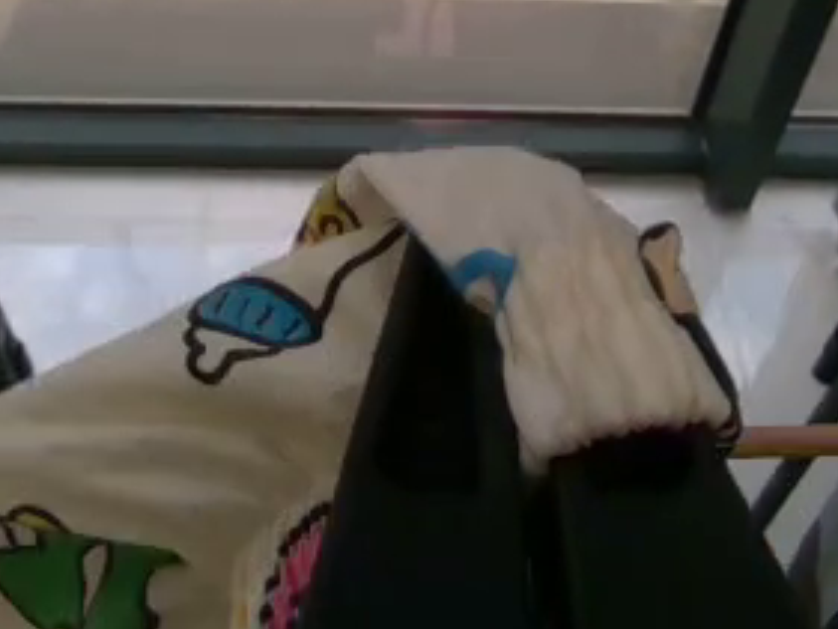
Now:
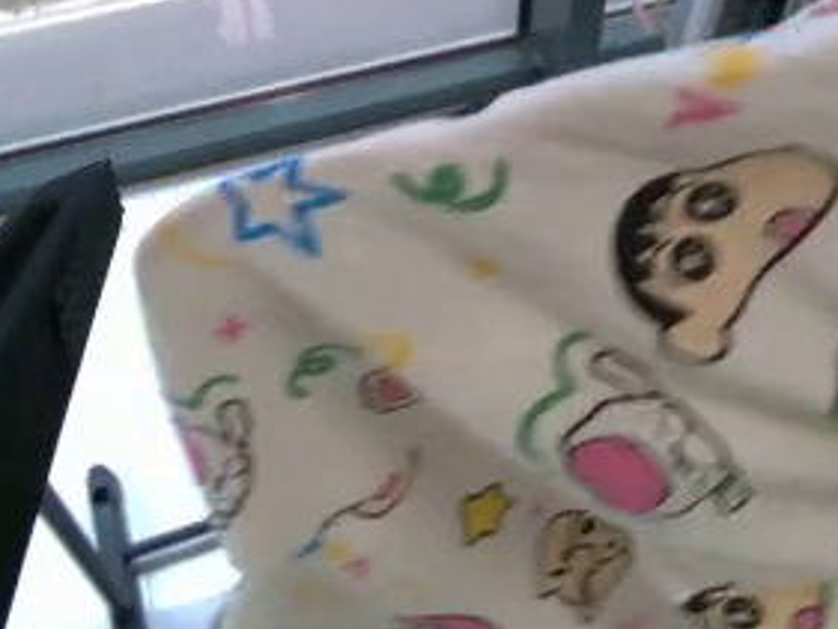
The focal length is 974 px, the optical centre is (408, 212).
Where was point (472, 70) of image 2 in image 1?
[633, 141]
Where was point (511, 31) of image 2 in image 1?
[685, 111]
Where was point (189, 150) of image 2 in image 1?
[321, 150]
